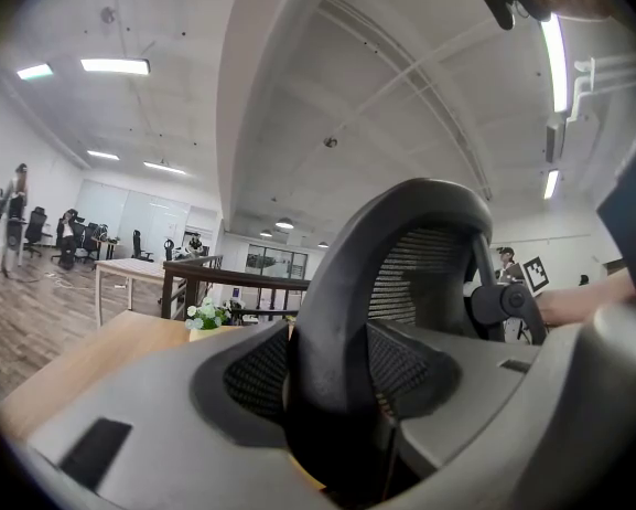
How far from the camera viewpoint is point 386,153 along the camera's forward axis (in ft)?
9.55

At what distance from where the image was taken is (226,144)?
1.35 m

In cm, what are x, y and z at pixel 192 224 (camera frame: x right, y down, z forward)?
(-393.8, -89.3, 441.8)

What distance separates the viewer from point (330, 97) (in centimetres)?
185.2

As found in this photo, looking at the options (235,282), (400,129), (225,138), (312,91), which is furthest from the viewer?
(400,129)

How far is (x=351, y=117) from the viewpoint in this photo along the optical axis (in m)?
2.17

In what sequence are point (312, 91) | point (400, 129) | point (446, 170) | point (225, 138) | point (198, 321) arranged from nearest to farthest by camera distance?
point (198, 321) → point (225, 138) → point (312, 91) → point (400, 129) → point (446, 170)

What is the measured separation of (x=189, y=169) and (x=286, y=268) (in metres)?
4.78

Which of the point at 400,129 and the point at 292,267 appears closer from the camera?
the point at 400,129

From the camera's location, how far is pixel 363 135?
8.306 ft

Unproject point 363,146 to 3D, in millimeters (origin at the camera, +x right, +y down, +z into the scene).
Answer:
(896, -2119, 2816)

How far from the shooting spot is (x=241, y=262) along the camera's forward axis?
5.97 meters

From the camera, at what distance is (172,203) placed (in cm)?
374.7

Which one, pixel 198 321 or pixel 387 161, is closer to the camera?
pixel 198 321

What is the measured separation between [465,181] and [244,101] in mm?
4801

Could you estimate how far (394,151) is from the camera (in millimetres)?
2812

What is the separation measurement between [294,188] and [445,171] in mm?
4020

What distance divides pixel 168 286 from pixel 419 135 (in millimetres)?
3800

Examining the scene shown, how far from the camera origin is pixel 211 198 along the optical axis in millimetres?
4376

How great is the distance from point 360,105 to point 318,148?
1.31 meters

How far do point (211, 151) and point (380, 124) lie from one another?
4092 millimetres

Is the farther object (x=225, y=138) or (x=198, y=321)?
(x=225, y=138)

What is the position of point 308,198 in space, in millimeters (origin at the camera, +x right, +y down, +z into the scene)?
(-327, -1876, 5279)
